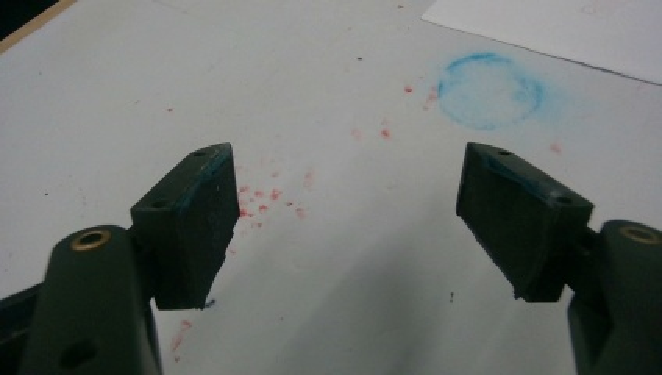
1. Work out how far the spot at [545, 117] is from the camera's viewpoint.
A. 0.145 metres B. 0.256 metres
A. 0.145 metres
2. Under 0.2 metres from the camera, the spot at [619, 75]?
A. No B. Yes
B. Yes
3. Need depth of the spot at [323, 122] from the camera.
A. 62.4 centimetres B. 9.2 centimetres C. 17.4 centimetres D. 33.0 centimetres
C. 17.4 centimetres
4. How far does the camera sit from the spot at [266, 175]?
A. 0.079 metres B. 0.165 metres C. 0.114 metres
B. 0.165 metres
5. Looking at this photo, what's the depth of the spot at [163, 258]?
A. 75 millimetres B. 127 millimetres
A. 75 millimetres
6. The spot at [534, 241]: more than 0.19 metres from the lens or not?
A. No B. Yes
A. No
